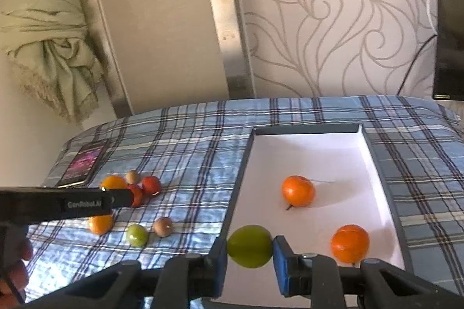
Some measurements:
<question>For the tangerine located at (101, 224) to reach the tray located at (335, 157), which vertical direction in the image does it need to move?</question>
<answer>up</answer>
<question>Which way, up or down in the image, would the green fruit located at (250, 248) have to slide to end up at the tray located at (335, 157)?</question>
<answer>up</answer>
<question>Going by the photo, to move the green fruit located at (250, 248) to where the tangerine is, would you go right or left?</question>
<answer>left</answer>
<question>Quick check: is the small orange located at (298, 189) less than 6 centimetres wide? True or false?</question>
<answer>True</answer>
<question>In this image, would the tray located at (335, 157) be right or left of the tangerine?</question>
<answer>right</answer>
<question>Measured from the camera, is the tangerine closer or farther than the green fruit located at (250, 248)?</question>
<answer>farther</answer>
